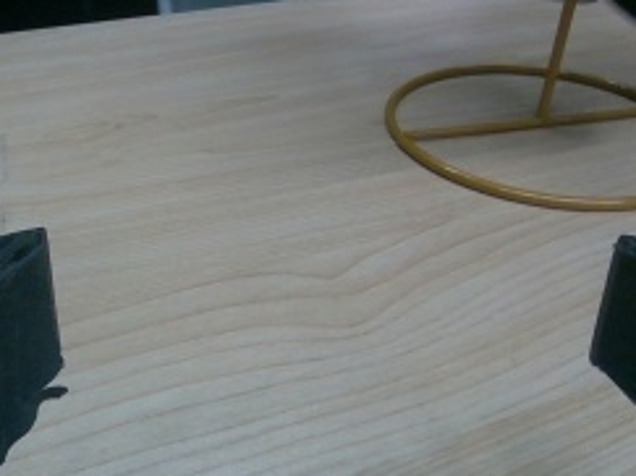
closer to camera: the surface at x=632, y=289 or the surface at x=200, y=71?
The nearer one is the surface at x=632, y=289.
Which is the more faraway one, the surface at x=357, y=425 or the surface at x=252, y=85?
The surface at x=252, y=85 lies farther out.
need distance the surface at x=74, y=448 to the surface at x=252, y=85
Roughly 25.5cm in a straight line.
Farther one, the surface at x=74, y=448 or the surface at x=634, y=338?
The surface at x=74, y=448, by depth.
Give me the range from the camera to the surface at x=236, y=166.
That's 27.5cm.
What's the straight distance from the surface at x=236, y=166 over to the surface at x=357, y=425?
Estimated: 15.2cm.
